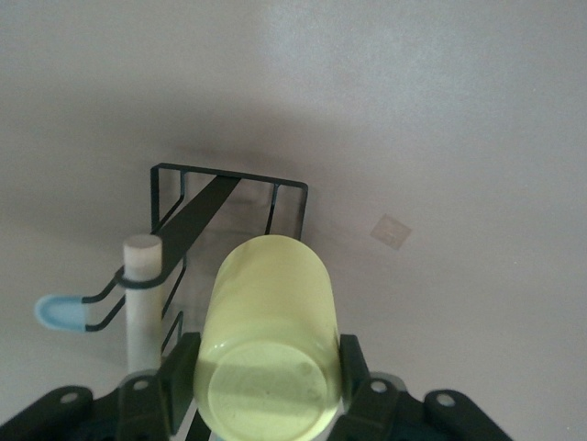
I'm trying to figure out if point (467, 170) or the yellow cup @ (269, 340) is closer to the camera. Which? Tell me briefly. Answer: The closer one is the yellow cup @ (269, 340).
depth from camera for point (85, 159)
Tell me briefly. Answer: About 30.2 cm.
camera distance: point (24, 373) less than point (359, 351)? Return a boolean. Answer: False
